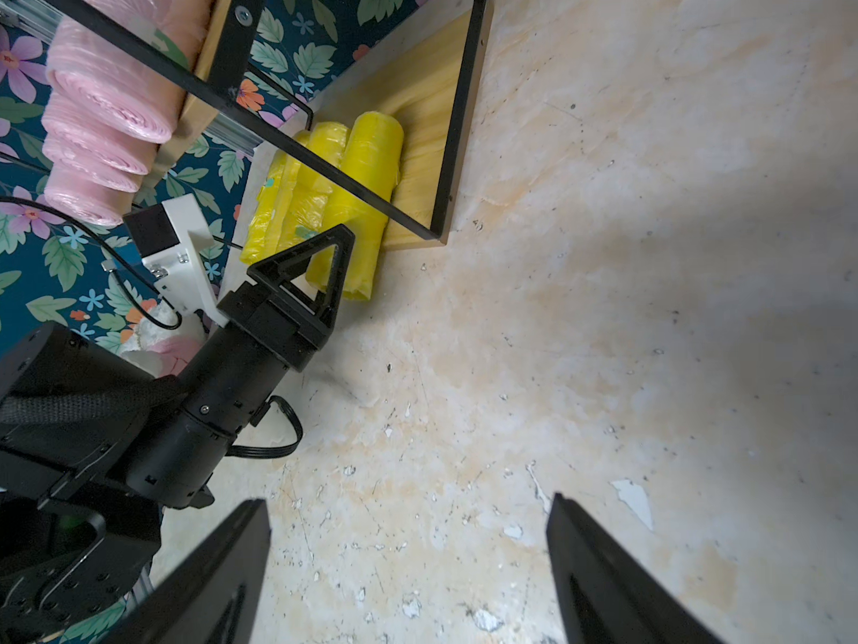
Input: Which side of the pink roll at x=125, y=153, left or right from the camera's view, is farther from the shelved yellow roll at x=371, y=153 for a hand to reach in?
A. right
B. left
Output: B.
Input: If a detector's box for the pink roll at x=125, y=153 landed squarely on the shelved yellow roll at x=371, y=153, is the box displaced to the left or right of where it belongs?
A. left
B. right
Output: B.
